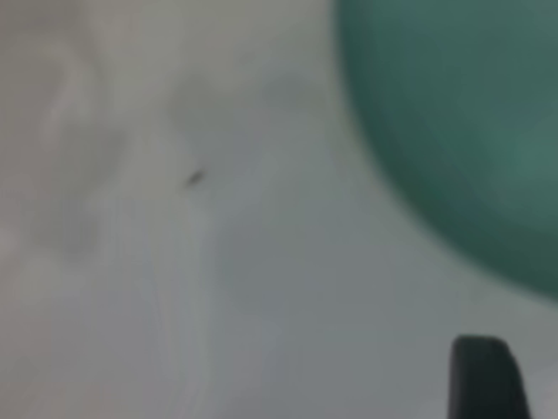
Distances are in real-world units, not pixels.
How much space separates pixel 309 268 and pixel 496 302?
76 mm

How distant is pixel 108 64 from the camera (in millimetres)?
394

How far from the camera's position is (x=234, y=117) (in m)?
0.361

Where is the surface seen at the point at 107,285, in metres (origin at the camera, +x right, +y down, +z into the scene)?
(-0.077, 0.034, 0.393)

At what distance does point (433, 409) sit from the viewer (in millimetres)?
324

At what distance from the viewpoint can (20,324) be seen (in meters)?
0.418

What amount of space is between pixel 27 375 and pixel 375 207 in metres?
0.192

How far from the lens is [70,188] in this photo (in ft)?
1.320

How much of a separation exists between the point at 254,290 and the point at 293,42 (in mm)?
103

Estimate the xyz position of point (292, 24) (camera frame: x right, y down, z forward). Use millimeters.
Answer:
(5, -75, 350)

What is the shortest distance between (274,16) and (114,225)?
0.385 feet

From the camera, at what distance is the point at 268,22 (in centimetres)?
35.6

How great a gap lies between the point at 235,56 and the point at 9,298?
164 millimetres

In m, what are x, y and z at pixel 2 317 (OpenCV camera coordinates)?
(-0.132, 0.051, 0.424)

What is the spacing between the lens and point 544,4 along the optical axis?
0.968 ft

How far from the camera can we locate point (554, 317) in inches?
11.99

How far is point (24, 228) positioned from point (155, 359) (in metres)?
0.093

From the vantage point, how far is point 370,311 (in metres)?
0.336
